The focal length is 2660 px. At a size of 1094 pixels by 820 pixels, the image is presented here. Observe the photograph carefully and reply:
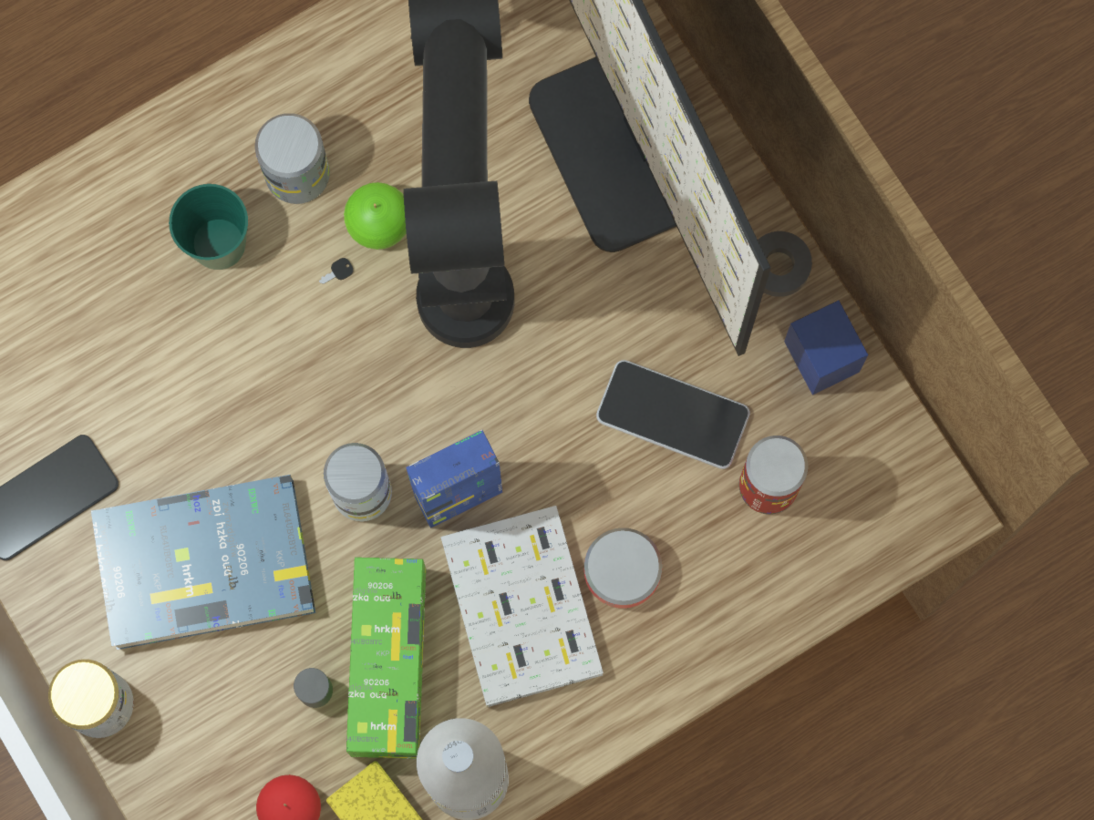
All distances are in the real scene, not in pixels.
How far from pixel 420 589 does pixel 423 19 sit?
0.611 m

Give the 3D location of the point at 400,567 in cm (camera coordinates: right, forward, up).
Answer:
(-15.7, 285.7, -16.9)

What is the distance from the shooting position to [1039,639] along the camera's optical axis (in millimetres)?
3691

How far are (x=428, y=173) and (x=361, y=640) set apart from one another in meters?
0.550

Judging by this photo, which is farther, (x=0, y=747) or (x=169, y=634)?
(x=0, y=747)

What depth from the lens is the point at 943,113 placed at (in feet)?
12.632

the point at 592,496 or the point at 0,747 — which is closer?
the point at 592,496

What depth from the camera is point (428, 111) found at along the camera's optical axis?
103.36 inches

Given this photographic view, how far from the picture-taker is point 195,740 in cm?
289.0

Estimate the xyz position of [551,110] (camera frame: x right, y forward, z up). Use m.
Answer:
(0.005, 3.027, 0.341)

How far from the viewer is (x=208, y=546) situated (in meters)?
2.899

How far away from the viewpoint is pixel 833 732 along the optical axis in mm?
3665

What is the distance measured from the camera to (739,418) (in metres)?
2.954

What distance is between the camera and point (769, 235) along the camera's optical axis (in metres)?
2.986

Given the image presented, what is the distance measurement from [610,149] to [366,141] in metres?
0.279

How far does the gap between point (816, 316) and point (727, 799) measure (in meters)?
0.984
